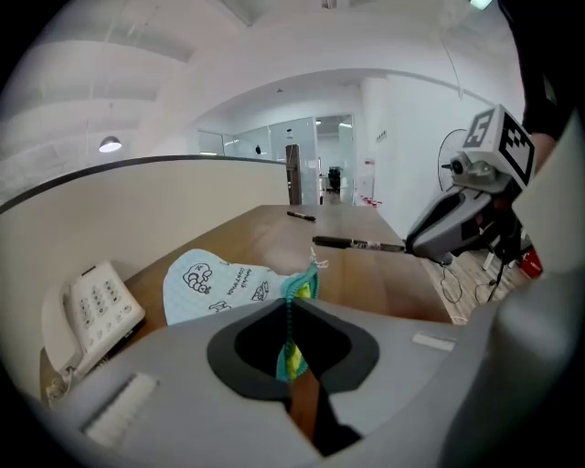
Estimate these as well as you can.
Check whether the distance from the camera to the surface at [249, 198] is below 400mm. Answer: no
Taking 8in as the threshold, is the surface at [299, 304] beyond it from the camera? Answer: no
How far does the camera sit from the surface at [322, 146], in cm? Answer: 330.0cm
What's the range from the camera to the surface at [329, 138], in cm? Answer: 315.3cm
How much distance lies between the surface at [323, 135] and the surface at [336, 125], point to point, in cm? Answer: 44.5cm
